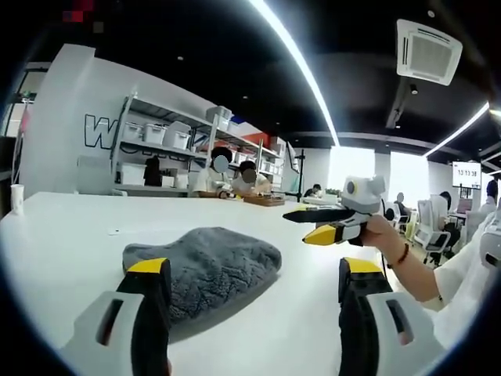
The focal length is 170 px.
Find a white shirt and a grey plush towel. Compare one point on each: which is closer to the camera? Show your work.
White shirt: pixel (207, 179), depth ≈ 171.7 cm
Grey plush towel: pixel (220, 264), depth ≈ 20.1 cm
Compare the depths: 20.1 < 171.7
Closer to the camera: grey plush towel
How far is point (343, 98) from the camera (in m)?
2.73
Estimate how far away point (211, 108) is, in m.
2.82
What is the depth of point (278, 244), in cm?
46.2
